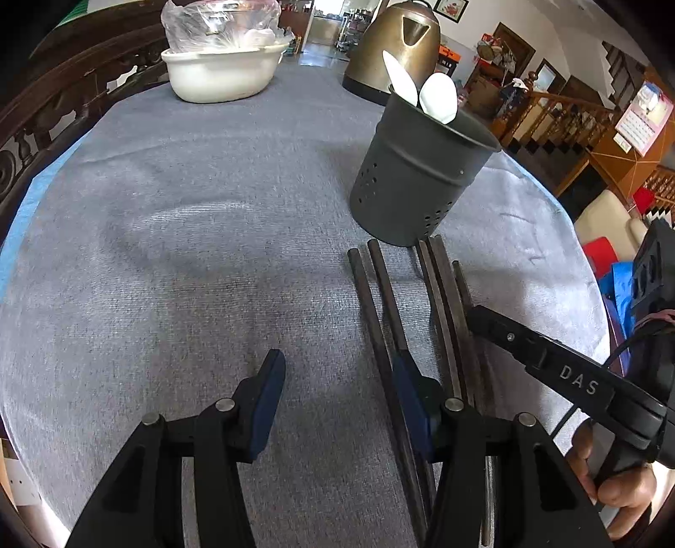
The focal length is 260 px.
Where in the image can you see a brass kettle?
(401,47)

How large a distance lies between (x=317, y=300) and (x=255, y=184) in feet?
0.36

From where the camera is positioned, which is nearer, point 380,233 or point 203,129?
point 380,233

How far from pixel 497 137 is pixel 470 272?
3.24m

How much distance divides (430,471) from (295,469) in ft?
0.25

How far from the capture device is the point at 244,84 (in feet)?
0.80

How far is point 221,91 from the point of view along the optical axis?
0.768ft

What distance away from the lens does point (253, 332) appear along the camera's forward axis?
0.13 metres

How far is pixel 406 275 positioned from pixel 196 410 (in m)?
0.16

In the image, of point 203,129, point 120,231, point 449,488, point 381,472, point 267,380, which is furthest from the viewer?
point 203,129

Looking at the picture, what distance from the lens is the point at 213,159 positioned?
19.1 centimetres

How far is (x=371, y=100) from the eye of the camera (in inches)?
13.97

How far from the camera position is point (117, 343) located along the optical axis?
0.11m

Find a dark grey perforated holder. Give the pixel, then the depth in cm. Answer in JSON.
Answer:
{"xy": [418, 169], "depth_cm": 13.4}

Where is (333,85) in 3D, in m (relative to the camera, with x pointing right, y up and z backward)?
(-0.007, 0.366, -0.361)

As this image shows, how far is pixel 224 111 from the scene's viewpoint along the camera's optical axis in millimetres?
238

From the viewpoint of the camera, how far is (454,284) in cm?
17.4

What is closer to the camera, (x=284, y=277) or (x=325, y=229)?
(x=284, y=277)

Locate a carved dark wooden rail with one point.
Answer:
[51, 110]

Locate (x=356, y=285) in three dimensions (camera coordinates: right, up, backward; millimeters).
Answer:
(12, 2, -165)

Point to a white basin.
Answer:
[224,72]
